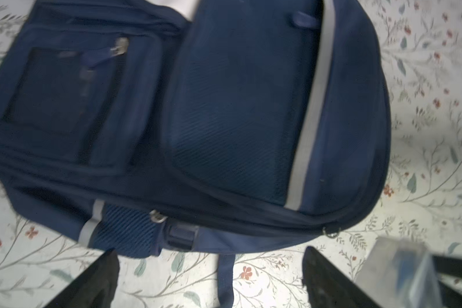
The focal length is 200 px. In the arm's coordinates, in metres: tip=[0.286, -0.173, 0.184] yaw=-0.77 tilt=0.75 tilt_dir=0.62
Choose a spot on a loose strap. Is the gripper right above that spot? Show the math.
Loose strap: at (225, 286)
Where the gripper would land: (190, 231)
Gap right in the picture ≈ 0.052 m
Gap up in the picture ≈ -0.068 m
Picture right, in the arm's axes = (cos(yaw), sin(yaw)) = (cos(-0.77), sin(-0.77)) = (0.718, -0.696)
Picture up, in the arm's axes = (-sin(yaw), cos(yaw)) = (0.696, 0.718)
Move = gap right × picture right + gap up × picture up = 0.052 × (0.718, -0.696) + (-0.068) × (0.696, 0.718) = (-0.010, -0.085) m
Target = tip + move = (0.286, -0.173) + (-0.010, -0.085) = (0.276, -0.258) m
Length of the move = √((-0.010)² + (-0.085)²) = 0.086 m
Lined up (within 0.02 m)? 0.086 ≥ 0.02, so no
